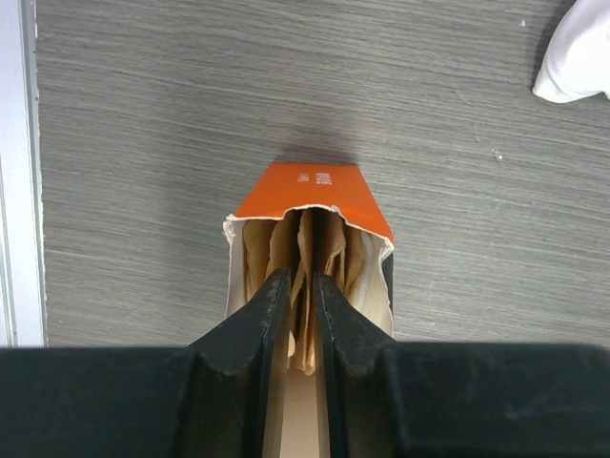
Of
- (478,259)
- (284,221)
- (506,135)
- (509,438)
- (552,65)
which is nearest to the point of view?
(509,438)

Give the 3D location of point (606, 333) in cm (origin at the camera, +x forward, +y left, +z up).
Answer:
(27.6, -20.5, -7.1)

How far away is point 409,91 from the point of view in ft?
0.772

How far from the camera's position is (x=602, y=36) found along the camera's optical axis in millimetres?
195

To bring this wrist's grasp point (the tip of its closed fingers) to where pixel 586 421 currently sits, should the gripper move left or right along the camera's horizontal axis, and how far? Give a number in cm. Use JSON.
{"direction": "right", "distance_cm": 2.4}

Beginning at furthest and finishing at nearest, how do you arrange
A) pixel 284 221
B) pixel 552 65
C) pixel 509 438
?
pixel 552 65 → pixel 284 221 → pixel 509 438

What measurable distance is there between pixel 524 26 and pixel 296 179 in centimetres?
15.4

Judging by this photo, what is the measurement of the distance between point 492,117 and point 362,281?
15.3 centimetres

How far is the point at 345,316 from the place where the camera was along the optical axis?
9.9 cm

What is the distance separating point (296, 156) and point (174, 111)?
78 millimetres

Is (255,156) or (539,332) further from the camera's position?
(539,332)

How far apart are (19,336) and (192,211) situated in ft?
0.608

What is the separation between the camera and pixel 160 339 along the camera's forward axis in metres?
0.296

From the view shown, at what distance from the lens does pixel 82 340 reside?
300 mm

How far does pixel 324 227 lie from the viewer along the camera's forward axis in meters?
0.160

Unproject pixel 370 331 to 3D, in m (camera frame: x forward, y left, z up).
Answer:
(0.089, -0.014, -0.022)

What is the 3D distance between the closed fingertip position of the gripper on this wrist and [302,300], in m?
0.008

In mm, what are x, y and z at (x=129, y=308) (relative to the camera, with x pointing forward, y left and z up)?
(289, 124, -56)

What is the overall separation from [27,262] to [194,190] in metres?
0.145

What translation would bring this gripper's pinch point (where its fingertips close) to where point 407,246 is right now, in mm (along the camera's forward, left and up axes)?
(115, -68, 7)

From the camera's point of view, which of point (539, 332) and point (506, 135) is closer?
point (506, 135)

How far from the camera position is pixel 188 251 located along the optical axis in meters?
0.273

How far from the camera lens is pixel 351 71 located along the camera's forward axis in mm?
233

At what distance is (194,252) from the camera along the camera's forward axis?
0.273 metres

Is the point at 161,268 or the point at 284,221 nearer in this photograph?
the point at 284,221

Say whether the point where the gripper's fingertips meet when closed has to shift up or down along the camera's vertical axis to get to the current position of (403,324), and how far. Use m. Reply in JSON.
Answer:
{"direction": "down", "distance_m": 0.047}

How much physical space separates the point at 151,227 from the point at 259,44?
13.3cm
